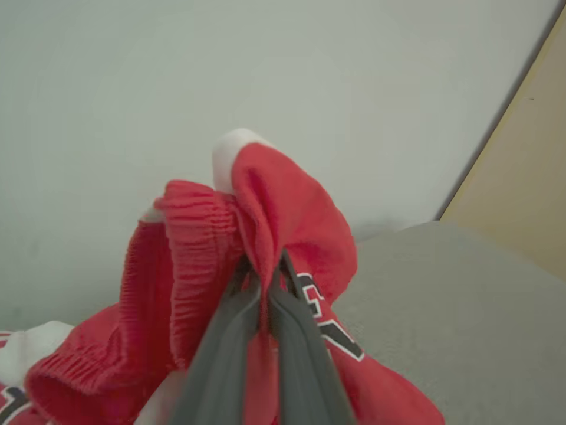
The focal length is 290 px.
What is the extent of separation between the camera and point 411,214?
2.317 feet

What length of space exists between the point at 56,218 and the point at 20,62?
141mm

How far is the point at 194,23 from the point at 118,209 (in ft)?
0.655

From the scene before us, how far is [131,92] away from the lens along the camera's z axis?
26.1 centimetres

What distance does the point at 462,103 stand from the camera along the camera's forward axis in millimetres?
587

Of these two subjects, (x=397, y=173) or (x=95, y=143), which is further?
(x=397, y=173)

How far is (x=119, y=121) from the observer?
267 mm

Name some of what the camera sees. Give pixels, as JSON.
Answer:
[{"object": "clothing", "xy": [280, 200]}]

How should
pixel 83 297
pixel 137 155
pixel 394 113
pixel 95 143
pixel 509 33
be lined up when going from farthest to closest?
pixel 509 33 > pixel 394 113 > pixel 83 297 > pixel 137 155 > pixel 95 143

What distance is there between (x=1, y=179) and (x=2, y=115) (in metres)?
0.056

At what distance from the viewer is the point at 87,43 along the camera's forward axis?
226 millimetres

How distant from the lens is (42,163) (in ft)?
0.803

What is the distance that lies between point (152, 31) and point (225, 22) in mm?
69

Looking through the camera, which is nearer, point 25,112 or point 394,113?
point 25,112

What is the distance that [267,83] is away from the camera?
0.334 metres

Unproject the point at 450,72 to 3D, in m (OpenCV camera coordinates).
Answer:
(0.286, -0.239, 0.514)

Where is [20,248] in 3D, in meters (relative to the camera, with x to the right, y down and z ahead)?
(-0.265, 0.035, 0.265)

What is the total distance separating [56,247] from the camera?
0.285 m
